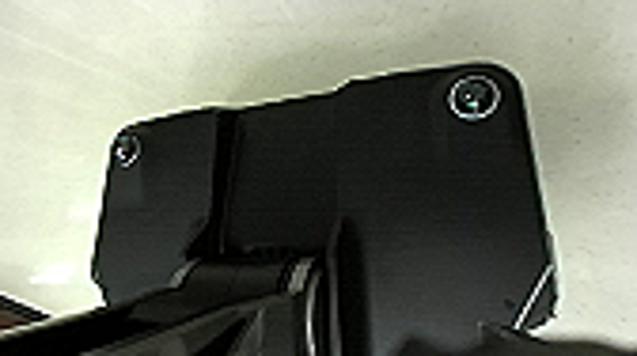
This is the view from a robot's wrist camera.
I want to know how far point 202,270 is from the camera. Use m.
approx. 0.389 metres
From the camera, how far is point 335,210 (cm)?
approx. 45.3 centimetres
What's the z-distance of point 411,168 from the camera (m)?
approx. 0.412 metres
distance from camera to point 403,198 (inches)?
approx. 16.0 inches
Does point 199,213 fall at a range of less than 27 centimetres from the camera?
no
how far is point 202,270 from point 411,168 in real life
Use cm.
approx. 27.0 centimetres
